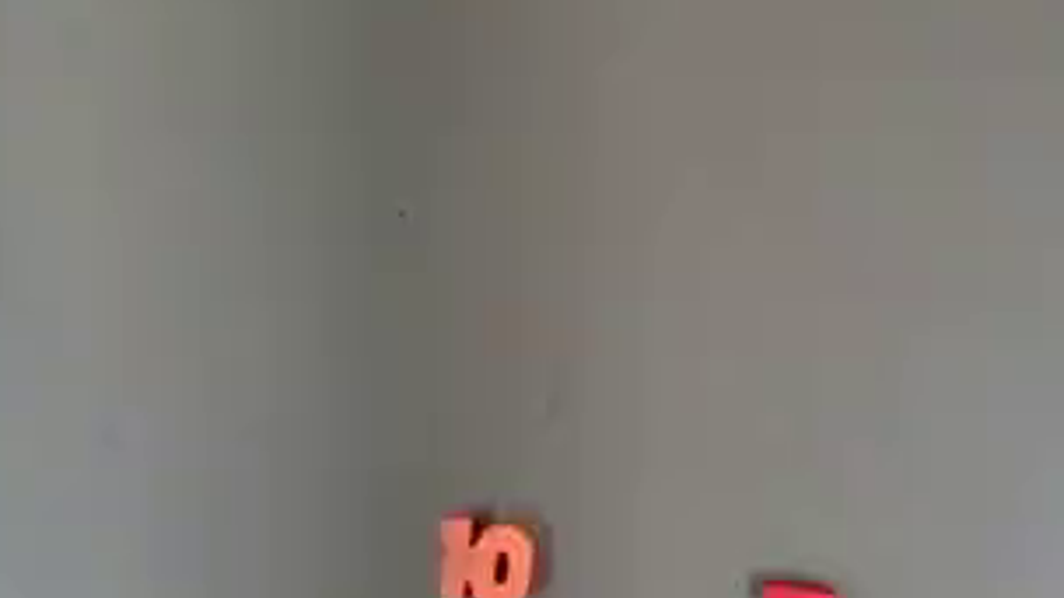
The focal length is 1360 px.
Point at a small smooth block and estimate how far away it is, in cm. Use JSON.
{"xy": [484, 554], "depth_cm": 57.8}
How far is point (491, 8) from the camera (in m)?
0.553
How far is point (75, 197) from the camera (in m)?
0.563
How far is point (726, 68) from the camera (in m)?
0.557
